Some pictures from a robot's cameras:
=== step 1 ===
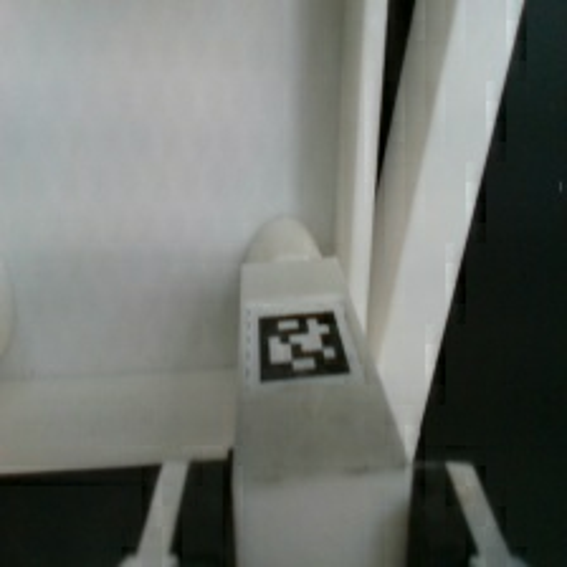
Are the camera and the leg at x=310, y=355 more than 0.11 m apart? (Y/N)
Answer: N
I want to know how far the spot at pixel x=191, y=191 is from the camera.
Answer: ~0.146 m
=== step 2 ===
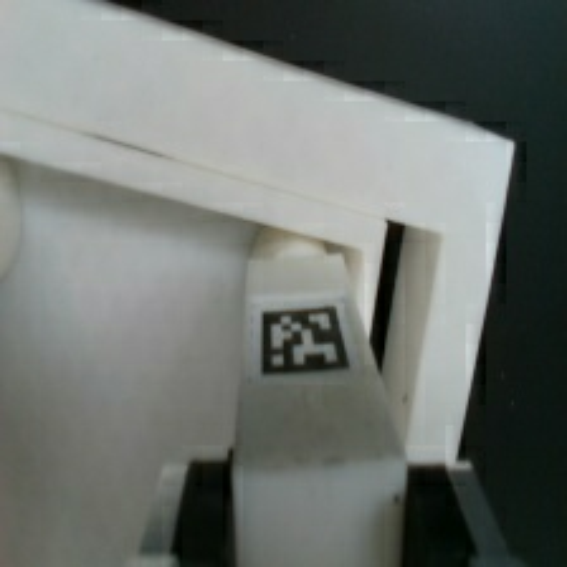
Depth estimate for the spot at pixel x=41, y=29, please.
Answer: ~0.113 m
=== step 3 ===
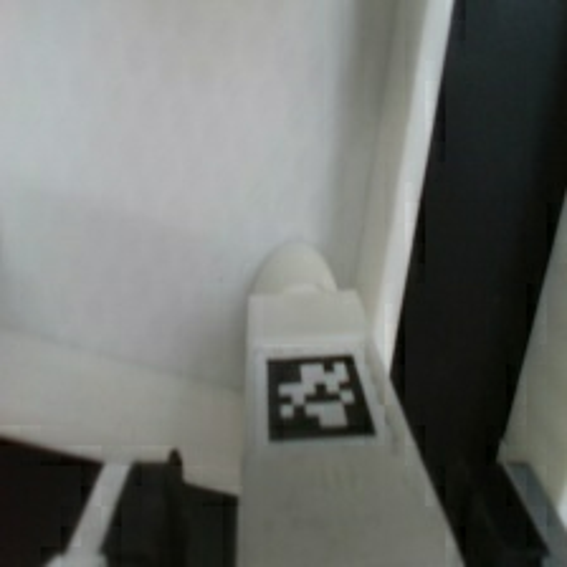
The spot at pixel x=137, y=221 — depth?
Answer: ~0.137 m
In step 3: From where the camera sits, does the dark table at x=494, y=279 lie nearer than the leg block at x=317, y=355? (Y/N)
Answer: N
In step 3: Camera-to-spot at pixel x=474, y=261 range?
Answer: ~0.150 m
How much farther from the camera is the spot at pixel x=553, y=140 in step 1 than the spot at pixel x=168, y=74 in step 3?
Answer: 0.032 m
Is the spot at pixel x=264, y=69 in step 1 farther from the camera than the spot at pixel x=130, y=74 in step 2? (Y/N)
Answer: Y
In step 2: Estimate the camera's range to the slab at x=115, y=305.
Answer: ~0.156 m
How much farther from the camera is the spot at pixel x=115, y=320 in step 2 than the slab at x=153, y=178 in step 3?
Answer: 0.022 m
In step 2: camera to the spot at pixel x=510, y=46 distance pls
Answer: ~0.153 m
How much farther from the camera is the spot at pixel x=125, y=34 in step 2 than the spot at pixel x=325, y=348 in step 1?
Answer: 0.028 m
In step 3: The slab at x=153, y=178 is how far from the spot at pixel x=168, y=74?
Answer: ~0.020 m
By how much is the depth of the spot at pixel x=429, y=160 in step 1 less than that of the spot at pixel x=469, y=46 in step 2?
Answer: 0.026 m
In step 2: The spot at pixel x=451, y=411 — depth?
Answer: ~0.148 m
